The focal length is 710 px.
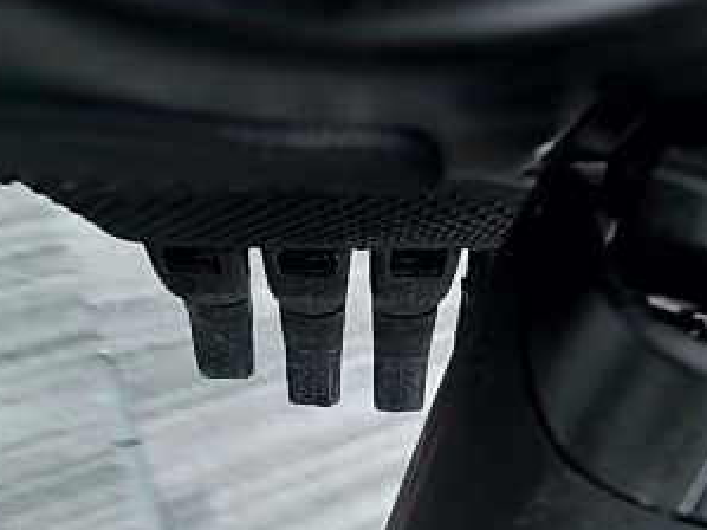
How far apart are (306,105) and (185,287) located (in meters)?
0.104

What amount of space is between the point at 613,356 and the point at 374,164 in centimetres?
2.4

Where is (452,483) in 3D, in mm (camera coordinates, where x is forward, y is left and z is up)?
(58, -8, -18)

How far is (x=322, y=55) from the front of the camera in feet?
0.165

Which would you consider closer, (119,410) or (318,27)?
(318,27)

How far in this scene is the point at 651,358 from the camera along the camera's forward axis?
1.83 inches

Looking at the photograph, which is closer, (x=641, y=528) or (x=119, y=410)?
(x=641, y=528)

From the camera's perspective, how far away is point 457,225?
0.082 meters

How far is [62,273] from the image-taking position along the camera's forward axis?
2.002 ft

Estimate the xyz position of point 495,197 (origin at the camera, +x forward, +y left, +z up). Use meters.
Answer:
(0.071, -0.014, 0.006)

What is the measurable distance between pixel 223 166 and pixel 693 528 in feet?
0.148

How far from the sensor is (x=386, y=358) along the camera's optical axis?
17.6 cm

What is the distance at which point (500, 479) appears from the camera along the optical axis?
53mm

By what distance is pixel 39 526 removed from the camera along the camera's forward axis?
1.820 feet

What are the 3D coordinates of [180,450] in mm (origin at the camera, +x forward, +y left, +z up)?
(620, 152, -164)

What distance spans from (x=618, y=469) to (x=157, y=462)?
612 mm

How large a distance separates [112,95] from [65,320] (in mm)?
594

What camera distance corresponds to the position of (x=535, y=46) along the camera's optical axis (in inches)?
1.90

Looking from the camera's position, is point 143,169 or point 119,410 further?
point 119,410

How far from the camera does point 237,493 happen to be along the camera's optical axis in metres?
0.635

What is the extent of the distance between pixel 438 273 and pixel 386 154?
77 mm
